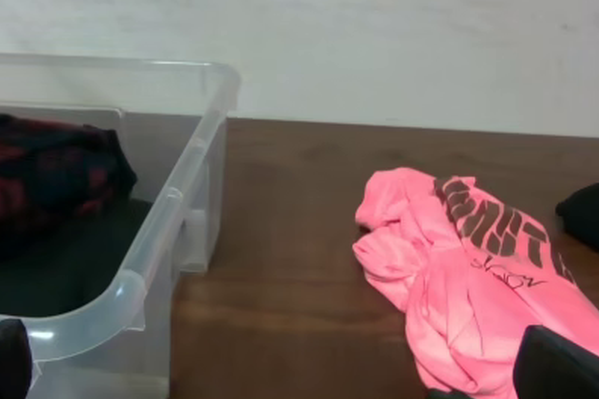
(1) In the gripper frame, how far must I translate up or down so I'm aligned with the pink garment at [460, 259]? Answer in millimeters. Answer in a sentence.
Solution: The up/down offset of the pink garment at [460, 259] from the tool axis, in the tool frame, is 110 mm down.
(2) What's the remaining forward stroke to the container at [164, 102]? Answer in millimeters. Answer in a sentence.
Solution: To be level with the container at [164, 102], the gripper must still advance 302 mm.
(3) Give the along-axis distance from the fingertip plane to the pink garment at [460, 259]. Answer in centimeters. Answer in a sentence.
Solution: The forward distance from the fingertips along the gripper's axis to the pink garment at [460, 259] is 20.5 cm.
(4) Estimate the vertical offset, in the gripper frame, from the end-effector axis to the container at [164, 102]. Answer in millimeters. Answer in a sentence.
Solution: In the end effector's frame, the vertical correction needed to align with the container at [164, 102] is 30 mm down.
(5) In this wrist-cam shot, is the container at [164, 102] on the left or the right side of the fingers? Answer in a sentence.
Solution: To bring the tool in line with the container at [164, 102], nudge it left.
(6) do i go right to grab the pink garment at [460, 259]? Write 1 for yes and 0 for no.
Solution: 1
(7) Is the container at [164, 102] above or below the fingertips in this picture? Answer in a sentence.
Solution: The container at [164, 102] appears above the fingertips in the picture.
